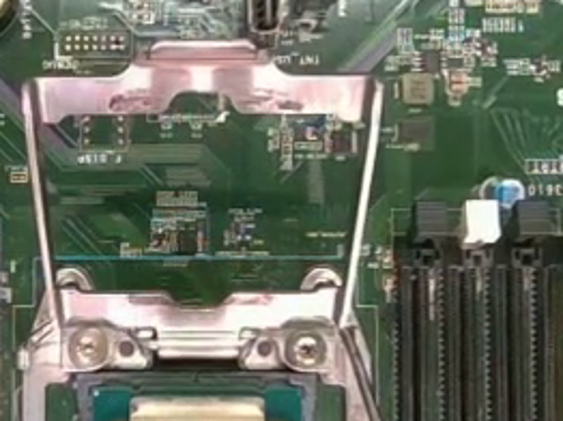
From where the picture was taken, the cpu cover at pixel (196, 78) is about 7.2 in away.
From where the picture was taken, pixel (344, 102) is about 7.5 in away.
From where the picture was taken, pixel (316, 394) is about 7.4 in away.
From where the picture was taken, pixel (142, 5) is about 7.4 in away.
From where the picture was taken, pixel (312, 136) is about 7.6 in away.
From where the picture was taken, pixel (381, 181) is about 7.6 in away.
